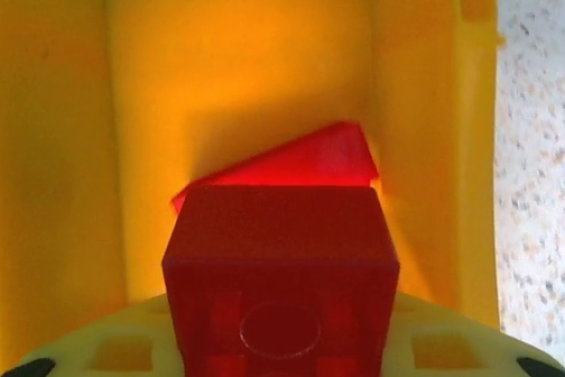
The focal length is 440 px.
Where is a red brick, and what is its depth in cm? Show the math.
Location: (281, 266)
Edge pixels: (168, 298), (392, 298)
Apparent size = 392 - 168 = 224 px
Physical size ≈ 3.0 cm
Depth = focal length × physical size / apparent size = 440 × 3.0 / 224 = 5.9 cm
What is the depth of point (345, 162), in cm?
14.3
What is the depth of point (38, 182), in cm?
11.2
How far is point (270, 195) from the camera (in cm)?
7.1
